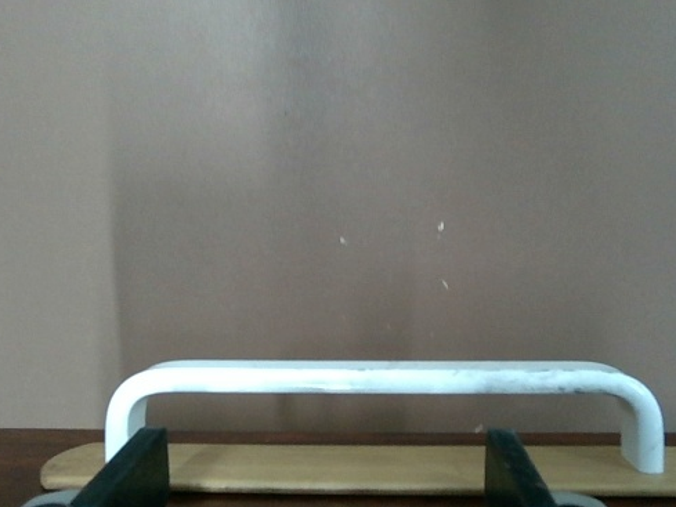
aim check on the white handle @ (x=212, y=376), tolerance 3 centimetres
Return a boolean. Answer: False
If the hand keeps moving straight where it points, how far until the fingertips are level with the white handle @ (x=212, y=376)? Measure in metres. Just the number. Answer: 0.007
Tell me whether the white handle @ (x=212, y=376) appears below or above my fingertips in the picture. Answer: Above
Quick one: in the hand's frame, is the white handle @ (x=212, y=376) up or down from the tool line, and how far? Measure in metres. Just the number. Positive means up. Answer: 0.024
